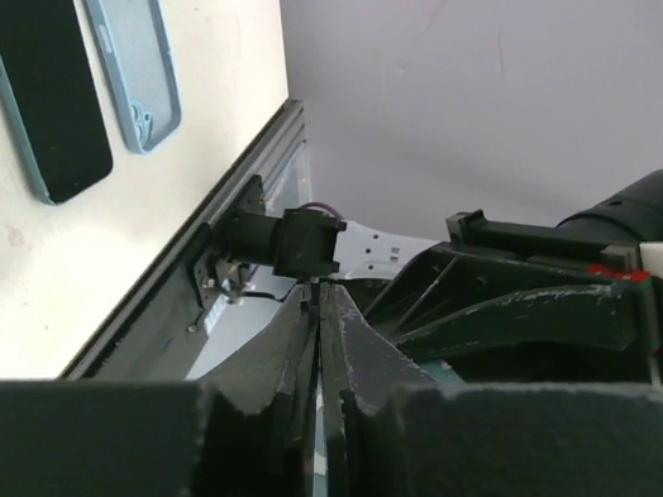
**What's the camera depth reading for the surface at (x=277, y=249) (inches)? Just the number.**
22.3

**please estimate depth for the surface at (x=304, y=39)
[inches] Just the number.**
28.8

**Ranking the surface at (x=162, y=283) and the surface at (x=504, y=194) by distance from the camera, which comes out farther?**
surface at (x=504, y=194)

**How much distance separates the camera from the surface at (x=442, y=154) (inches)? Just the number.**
31.3

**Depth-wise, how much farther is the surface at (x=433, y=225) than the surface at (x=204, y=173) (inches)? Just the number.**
12.7

